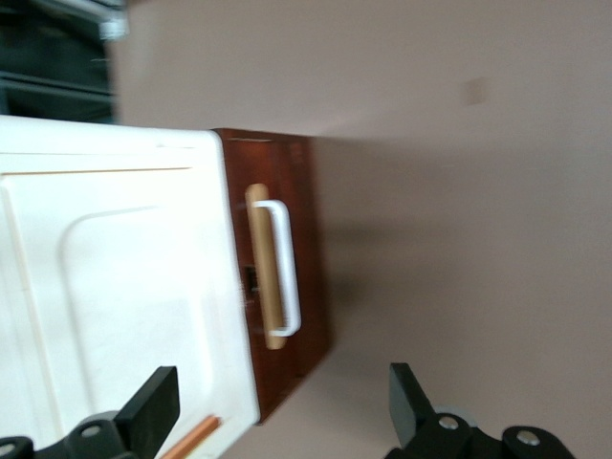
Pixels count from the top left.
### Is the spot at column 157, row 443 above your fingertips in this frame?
no

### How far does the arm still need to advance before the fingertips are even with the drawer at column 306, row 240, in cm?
38.6

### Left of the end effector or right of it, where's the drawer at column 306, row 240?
right

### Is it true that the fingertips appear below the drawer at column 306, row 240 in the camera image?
yes

